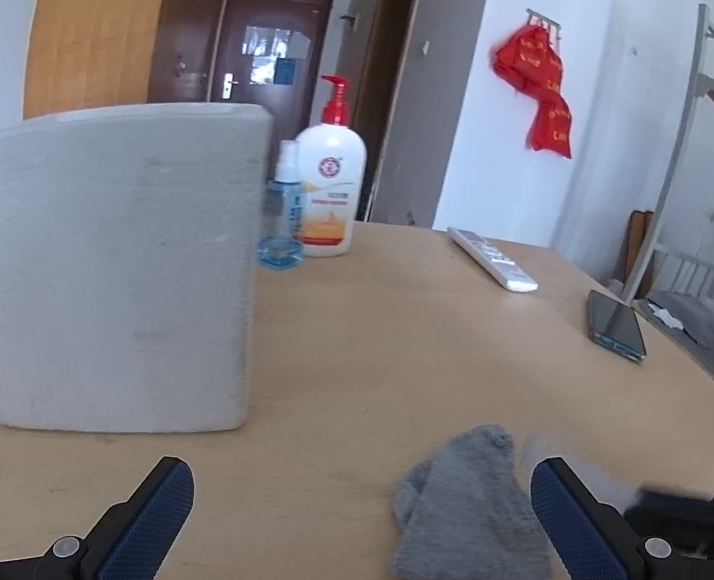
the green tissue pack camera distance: Not in the image.
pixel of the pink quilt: No pink quilt in view.
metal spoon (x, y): No metal spoon visible.
